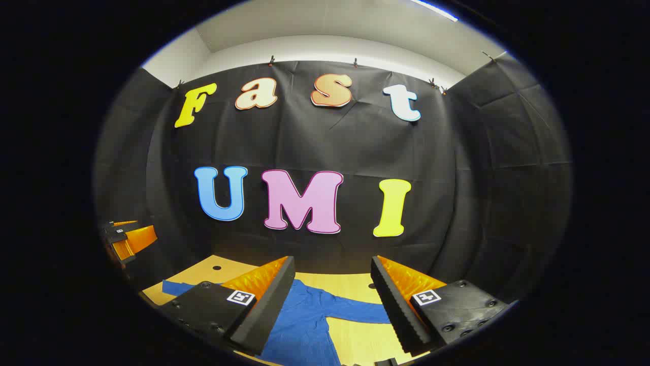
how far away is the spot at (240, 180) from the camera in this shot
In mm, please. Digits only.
684
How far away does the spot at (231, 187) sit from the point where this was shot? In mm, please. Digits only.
686
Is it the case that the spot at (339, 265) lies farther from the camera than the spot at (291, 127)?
Yep
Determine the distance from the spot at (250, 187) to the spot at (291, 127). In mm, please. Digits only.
359
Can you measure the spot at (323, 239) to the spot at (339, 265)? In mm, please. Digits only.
208
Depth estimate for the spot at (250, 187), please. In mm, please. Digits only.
691
